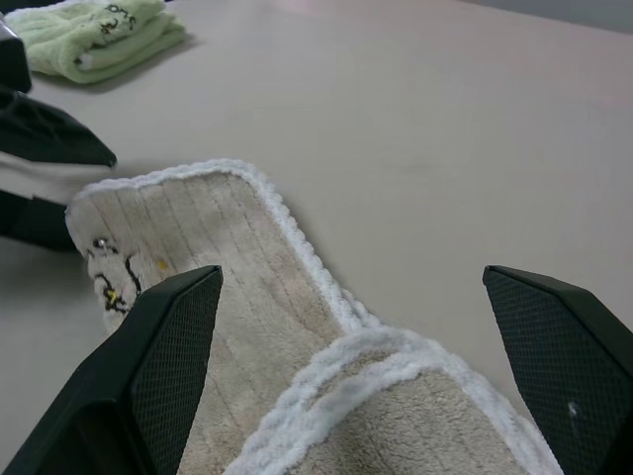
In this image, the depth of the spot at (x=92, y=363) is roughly 61 millimetres.
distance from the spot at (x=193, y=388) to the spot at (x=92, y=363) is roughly 24 millimetres
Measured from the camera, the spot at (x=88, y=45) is 380 millimetres away.
